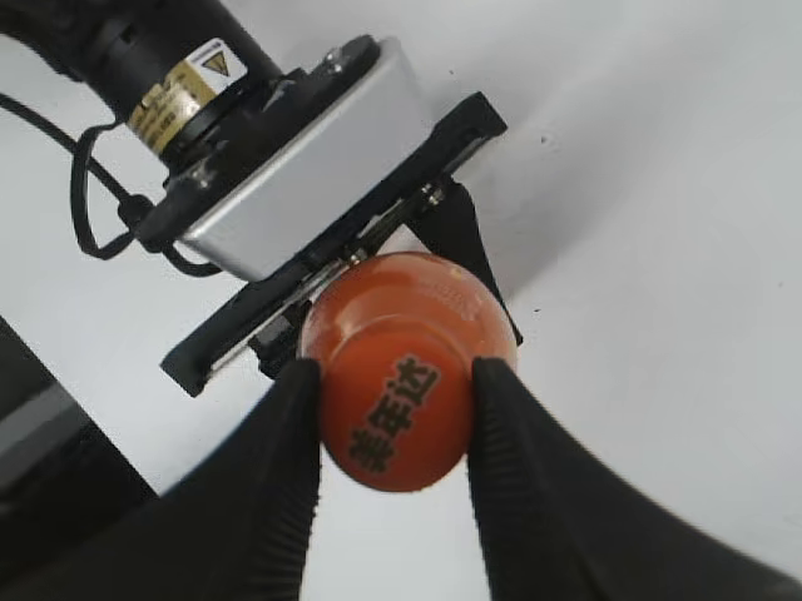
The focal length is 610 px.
Q1. You're looking through the wrist camera. How would you move to aim straight at the cap seen at column 395, row 401? (in cm)
A1. left by 0.1 cm, then up by 1.0 cm

